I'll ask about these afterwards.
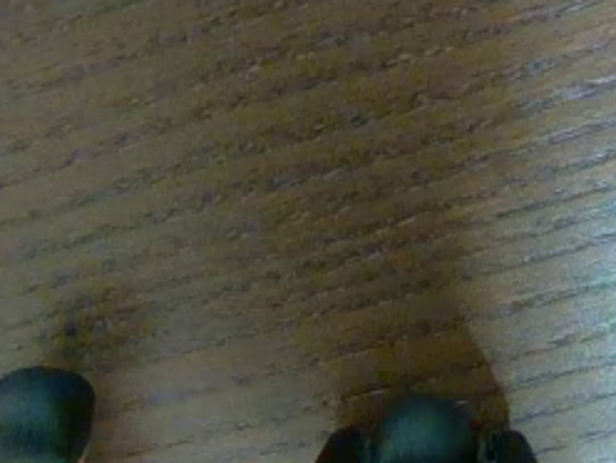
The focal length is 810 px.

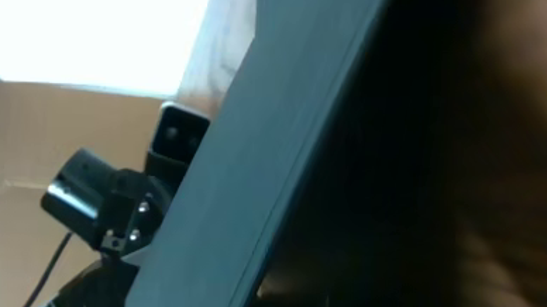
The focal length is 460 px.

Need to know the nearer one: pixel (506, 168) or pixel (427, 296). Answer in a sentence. Pixel (506, 168) is the nearer one.
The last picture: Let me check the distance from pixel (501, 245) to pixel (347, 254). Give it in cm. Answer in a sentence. They're about 7.4 cm apart.
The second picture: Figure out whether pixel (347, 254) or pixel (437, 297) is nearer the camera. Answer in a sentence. Pixel (437, 297) is nearer the lens.
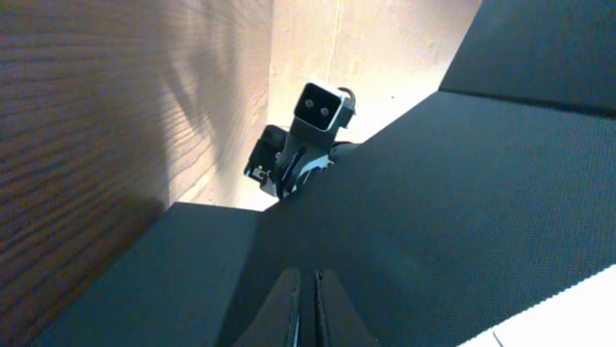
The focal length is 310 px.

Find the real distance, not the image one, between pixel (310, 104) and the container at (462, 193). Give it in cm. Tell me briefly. 23.0 cm or so.
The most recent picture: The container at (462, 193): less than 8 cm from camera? no
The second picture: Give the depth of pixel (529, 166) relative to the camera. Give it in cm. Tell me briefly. 8.7 cm from the camera.
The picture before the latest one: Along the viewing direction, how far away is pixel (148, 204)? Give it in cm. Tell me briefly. Around 33.0 cm.
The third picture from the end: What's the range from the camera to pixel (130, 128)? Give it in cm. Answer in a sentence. It's 8.9 cm away.
